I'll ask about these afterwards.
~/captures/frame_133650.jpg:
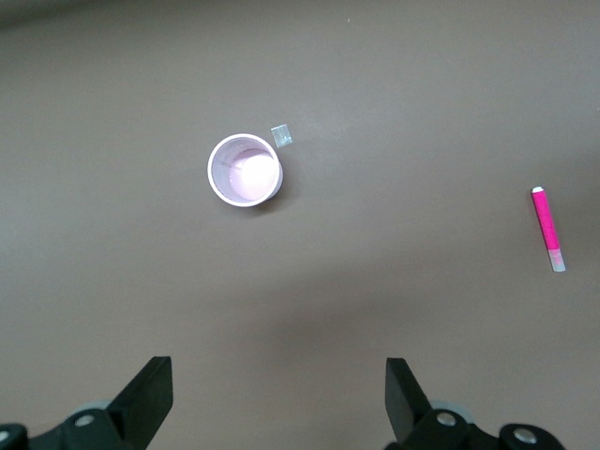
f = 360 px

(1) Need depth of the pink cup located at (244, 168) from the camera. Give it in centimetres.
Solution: 53.9 centimeters
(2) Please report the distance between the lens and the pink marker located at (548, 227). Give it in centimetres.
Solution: 53.2 centimeters
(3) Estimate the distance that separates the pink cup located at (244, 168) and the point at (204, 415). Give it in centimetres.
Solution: 39.7 centimeters
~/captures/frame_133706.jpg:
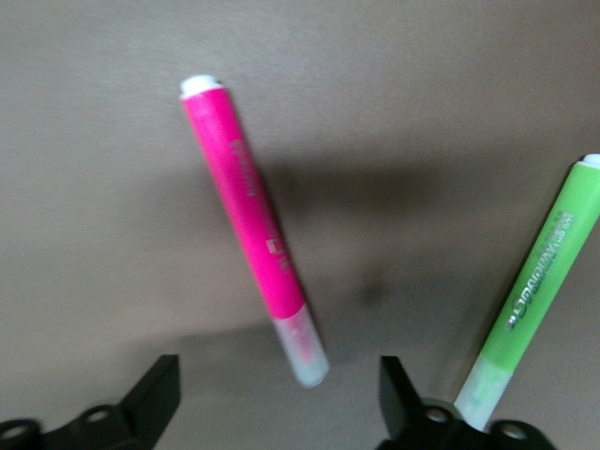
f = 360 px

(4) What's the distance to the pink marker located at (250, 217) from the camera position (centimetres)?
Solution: 14.0 centimeters
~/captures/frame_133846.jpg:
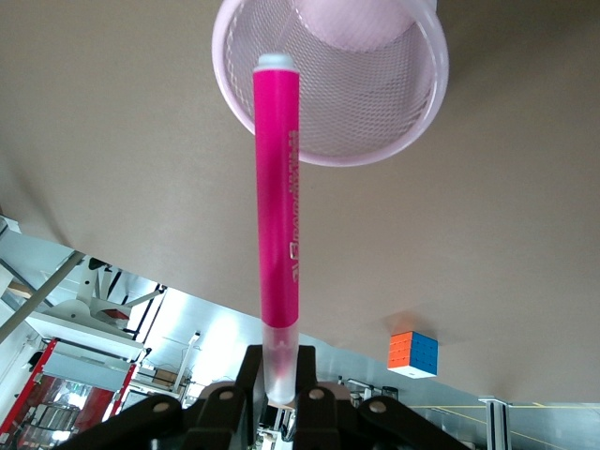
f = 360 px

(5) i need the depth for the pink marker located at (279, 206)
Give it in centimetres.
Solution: 10.7 centimeters
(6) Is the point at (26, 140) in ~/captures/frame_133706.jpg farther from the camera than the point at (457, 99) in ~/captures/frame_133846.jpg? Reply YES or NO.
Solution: NO
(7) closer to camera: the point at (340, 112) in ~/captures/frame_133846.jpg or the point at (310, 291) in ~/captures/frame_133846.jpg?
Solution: the point at (340, 112) in ~/captures/frame_133846.jpg
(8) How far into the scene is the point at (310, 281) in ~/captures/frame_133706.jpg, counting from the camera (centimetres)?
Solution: 15.8 centimeters
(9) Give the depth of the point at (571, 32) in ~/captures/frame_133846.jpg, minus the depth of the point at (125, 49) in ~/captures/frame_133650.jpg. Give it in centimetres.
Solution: -34.4 centimeters
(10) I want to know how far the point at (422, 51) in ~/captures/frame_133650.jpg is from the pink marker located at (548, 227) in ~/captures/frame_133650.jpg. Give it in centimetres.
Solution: 31.8 centimeters
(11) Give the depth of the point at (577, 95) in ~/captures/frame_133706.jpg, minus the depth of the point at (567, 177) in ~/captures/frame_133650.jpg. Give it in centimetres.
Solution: -39.5 centimeters
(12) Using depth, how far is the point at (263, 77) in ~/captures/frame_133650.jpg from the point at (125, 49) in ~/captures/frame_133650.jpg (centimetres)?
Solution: 21.0 centimeters
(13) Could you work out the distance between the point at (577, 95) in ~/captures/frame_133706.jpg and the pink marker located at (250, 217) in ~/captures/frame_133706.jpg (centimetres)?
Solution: 13.4 centimeters
